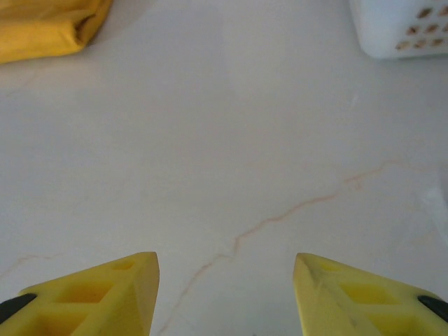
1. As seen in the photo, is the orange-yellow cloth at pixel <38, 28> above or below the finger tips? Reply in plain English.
In the photo, the orange-yellow cloth at pixel <38, 28> is above the finger tips.
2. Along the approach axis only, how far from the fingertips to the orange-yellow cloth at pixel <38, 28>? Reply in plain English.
The axial distance from the jaws to the orange-yellow cloth at pixel <38, 28> is 0.203 m.
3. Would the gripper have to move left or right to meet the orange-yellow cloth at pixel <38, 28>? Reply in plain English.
With respect to the fingers, the orange-yellow cloth at pixel <38, 28> is located on the left.
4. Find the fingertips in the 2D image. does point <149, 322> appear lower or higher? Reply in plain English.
Point <149, 322> is lower in the 2D image.
